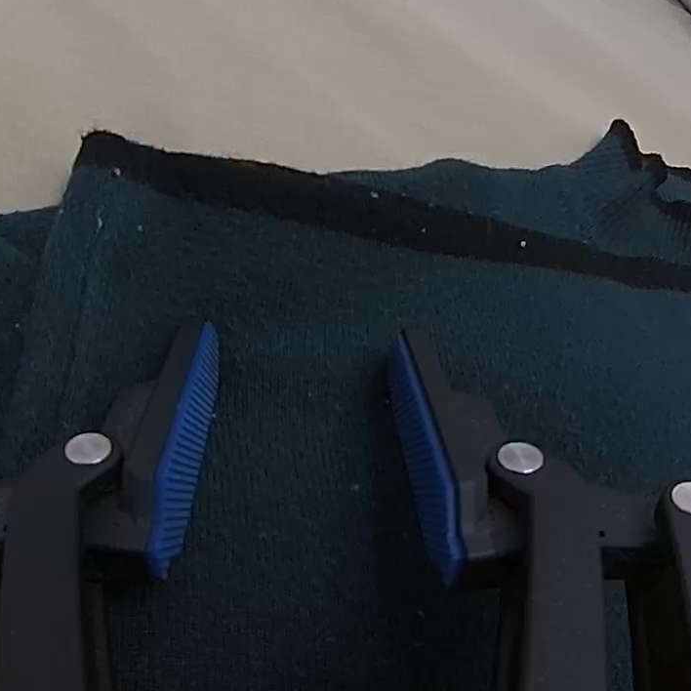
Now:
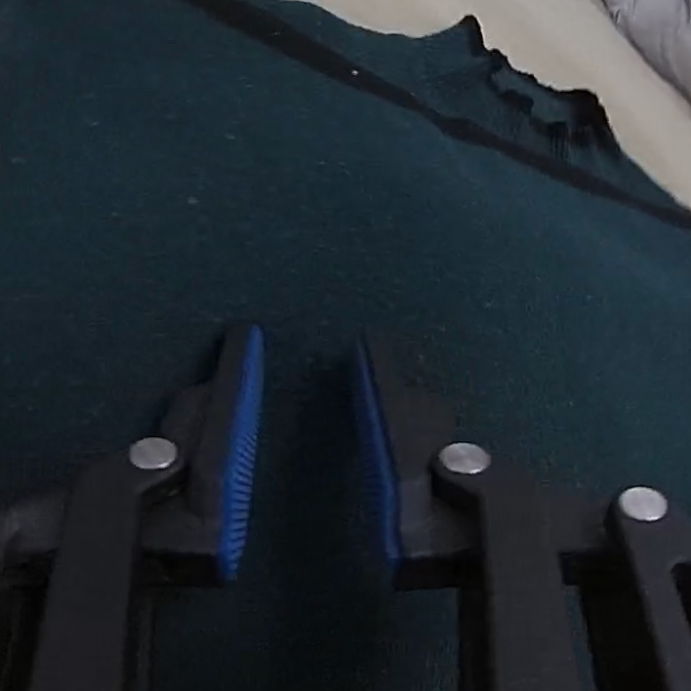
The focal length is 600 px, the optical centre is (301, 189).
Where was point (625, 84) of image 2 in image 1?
out of view
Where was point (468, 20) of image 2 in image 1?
[618, 127]
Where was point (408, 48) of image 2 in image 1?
[564, 182]
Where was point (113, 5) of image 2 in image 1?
[230, 223]
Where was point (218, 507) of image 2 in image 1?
on the gripper
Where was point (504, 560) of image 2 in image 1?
on the gripper
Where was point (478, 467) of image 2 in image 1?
on the gripper
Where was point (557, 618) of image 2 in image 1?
on the gripper
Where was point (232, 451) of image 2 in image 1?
on the gripper
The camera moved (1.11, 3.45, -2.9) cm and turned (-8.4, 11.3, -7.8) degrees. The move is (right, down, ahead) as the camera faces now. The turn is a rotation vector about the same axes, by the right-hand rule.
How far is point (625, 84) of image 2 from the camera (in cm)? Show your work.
Same point in image 1: out of view, so can't triangulate
Depth by eye ≈ 40.9 cm
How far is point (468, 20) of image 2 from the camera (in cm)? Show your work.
Same point in image 1: (618, 127)
Lens distortion: too large to triangulate
Depth by eye ≈ 26.5 cm
